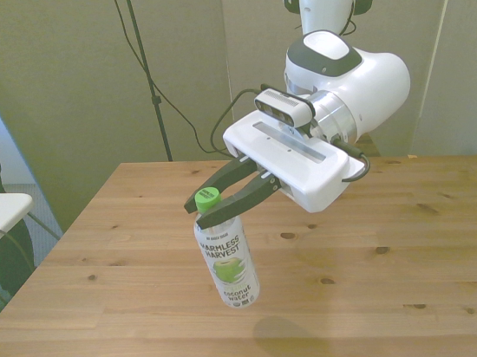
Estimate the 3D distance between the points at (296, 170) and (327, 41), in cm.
20.6
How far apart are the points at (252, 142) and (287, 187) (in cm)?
8.2
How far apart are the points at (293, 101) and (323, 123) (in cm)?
6.7
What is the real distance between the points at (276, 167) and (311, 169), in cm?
4.4
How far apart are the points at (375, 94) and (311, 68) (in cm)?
9.2
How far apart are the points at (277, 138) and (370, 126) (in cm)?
12.7
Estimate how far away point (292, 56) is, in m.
0.471
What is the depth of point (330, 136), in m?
0.411
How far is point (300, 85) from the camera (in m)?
0.484
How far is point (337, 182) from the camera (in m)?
0.364
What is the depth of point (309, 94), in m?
0.491
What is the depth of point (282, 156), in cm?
40.3
